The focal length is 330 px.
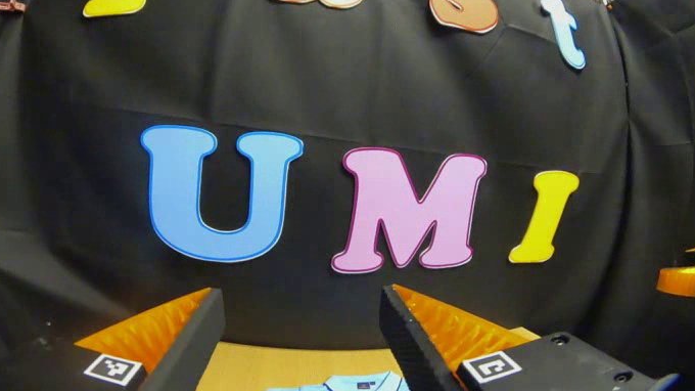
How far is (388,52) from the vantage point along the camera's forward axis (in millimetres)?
639

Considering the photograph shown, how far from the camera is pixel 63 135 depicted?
0.527 m

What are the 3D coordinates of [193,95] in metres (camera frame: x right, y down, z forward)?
(-0.309, -0.222, 0.575)

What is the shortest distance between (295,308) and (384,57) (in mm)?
659

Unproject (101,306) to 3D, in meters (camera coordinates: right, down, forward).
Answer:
(-0.581, 0.350, 0.600)

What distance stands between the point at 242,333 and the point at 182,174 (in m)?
0.461

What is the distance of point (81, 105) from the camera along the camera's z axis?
52.5 centimetres

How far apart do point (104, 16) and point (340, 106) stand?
0.628 meters

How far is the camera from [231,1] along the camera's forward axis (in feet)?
1.826

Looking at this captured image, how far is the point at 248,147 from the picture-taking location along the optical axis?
2.002ft

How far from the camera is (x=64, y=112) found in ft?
1.699

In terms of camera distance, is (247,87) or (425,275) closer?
(247,87)

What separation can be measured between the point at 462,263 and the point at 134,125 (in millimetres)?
823

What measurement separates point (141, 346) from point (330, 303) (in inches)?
26.36

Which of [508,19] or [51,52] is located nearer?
[51,52]

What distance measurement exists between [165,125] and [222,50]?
8.43 inches

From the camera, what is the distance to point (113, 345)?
78 millimetres

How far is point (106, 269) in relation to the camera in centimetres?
59.7

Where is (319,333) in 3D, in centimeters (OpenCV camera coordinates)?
(-5.6, 38.7, 74.0)

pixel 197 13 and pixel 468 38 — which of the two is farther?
pixel 468 38

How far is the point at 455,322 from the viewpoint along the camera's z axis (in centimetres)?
11.1
